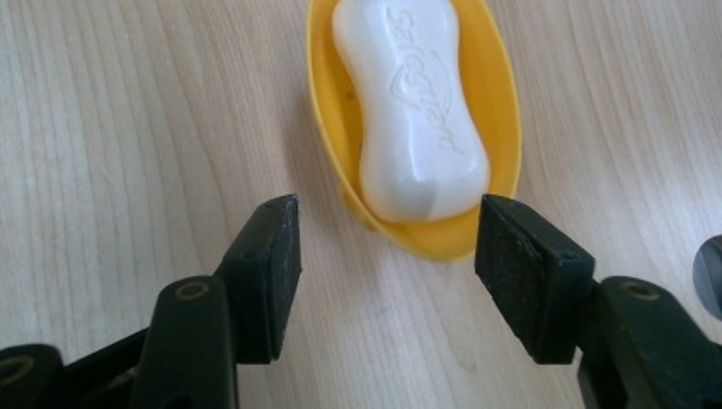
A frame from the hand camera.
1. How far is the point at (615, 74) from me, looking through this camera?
About 213mm
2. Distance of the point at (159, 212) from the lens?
About 166mm
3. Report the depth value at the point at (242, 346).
About 73mm
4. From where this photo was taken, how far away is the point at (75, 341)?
About 154mm
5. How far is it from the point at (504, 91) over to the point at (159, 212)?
About 156mm
